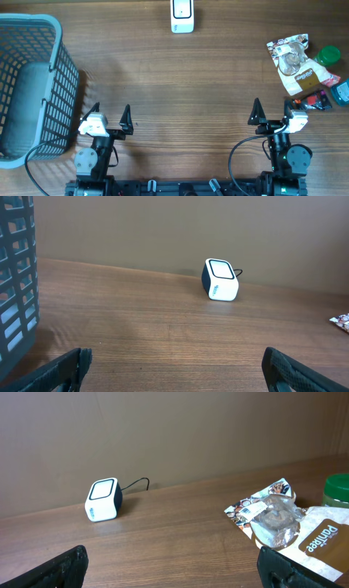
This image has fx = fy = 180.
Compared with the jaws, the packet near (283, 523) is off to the right.
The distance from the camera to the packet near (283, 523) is 31.7 cm.
